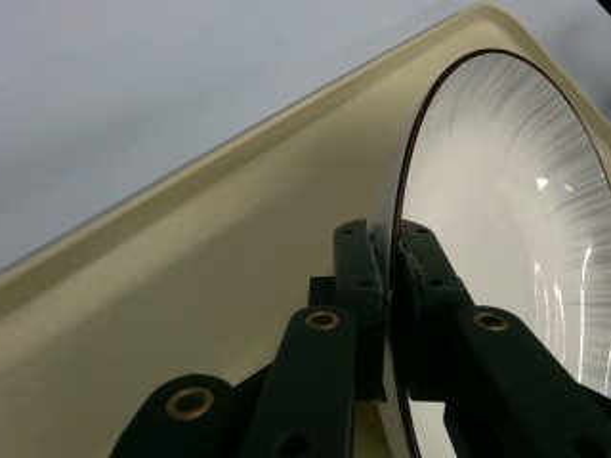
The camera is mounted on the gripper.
[request] Does this frame include the tray? Answer in JSON.
[reply] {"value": true}
[request] Of the plate at (512, 239) and pixel (54, 128), which has the smaller depth? Answer in JSON.
[reply] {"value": "pixel (54, 128)"}
